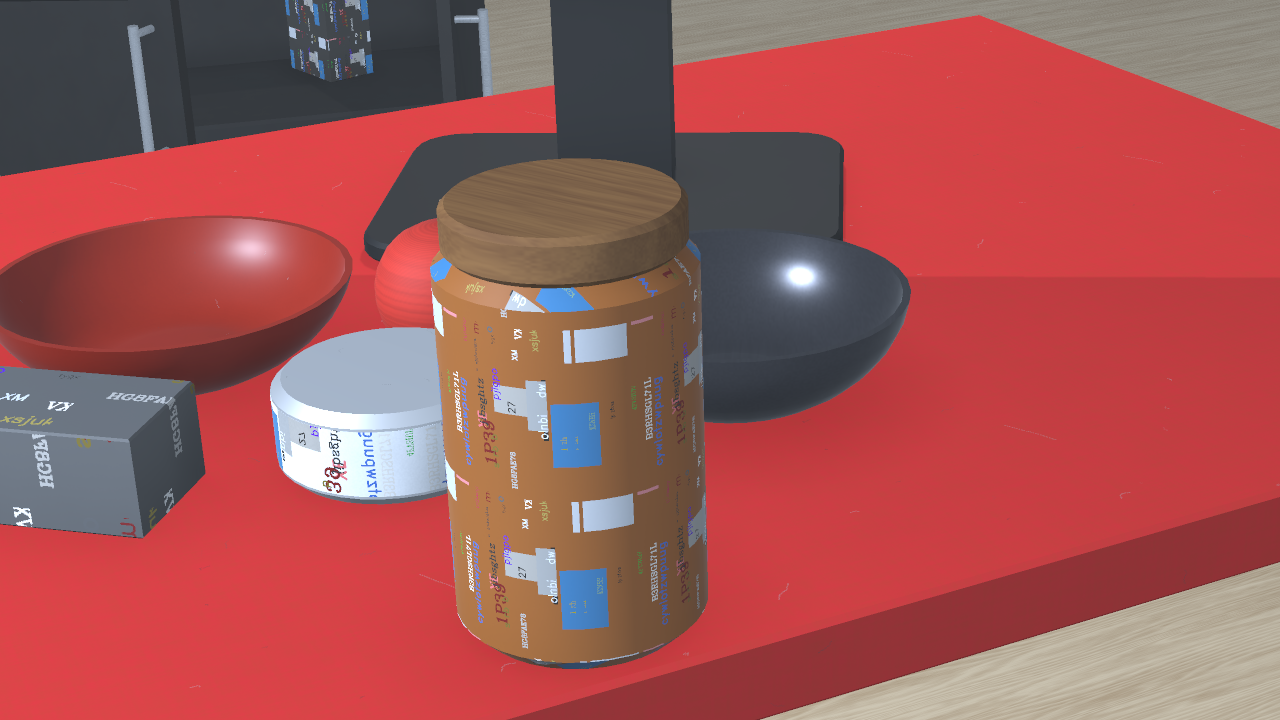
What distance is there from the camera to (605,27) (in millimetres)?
988

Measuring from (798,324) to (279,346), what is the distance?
20.6cm

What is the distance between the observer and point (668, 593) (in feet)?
2.068

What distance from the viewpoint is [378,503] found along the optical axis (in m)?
0.738

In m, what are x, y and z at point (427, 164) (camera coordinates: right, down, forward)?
(-0.106, -0.098, 1.052)

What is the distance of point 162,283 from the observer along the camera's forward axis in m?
0.901

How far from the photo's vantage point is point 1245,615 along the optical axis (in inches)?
83.37

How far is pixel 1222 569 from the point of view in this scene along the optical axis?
2.382 feet

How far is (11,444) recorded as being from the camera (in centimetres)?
71.8

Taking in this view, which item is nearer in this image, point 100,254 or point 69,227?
point 100,254

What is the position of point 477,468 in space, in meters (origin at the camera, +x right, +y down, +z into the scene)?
(-0.047, 0.032, 0.614)

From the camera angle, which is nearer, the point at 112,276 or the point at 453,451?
the point at 453,451

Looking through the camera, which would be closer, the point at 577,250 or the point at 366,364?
the point at 577,250

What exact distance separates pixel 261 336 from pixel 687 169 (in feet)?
0.996

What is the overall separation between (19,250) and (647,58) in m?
0.309

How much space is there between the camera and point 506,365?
0.592 metres

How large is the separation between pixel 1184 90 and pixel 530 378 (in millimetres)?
3367
